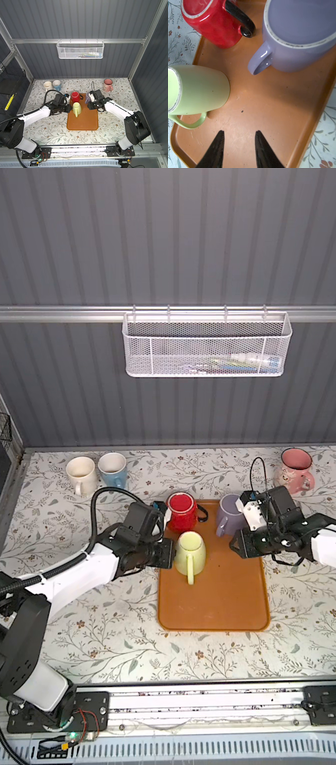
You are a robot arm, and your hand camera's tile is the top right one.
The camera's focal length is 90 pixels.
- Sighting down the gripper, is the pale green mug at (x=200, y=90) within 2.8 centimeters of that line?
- No
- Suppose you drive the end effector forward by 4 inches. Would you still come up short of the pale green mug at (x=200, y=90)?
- No
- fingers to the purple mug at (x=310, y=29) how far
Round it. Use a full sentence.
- Measured from the fingertips, the purple mug at (x=310, y=29) is 11 centimeters away.
